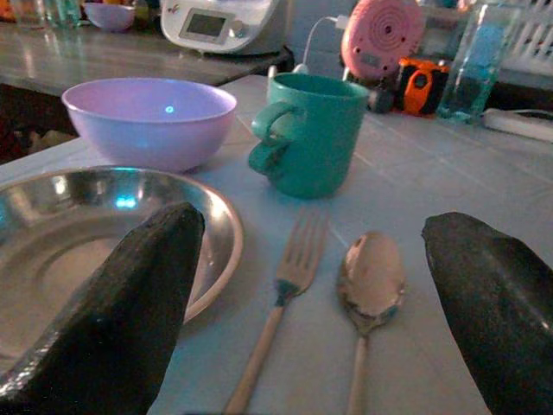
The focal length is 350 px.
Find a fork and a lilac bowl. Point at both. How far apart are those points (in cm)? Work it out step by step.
Fork: at (304, 248), depth ≈ 23.5 cm
Lilac bowl: at (164, 124), depth ≈ 24.5 cm
Offset in the image plane ≈ 12.9 cm
Depth offset = 24.5 - 23.5 = 1.0 cm
Total distance = sqrt(offset in the image plane^2 + depth offset^2) = sqrt(12.9^2 + 1.0^2) = 12.9 cm
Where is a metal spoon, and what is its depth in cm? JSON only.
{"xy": [371, 281], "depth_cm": 19.4}
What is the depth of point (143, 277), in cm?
6.5
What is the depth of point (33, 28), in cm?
90.1
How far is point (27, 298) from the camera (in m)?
0.179
